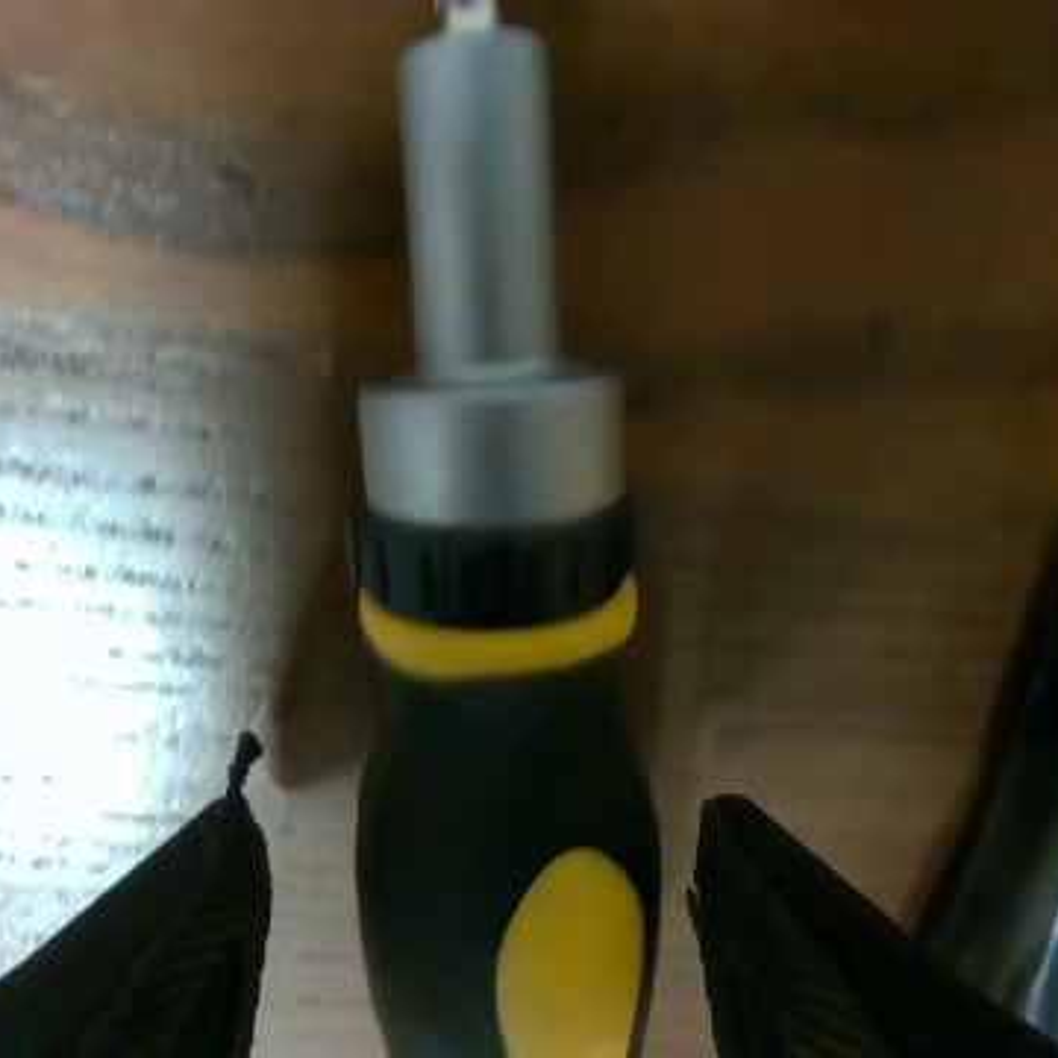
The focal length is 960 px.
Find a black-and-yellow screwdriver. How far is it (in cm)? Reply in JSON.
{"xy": [506, 850], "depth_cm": 7.9}
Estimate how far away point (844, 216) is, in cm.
9.0
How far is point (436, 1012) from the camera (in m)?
0.08
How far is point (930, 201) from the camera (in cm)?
9.0
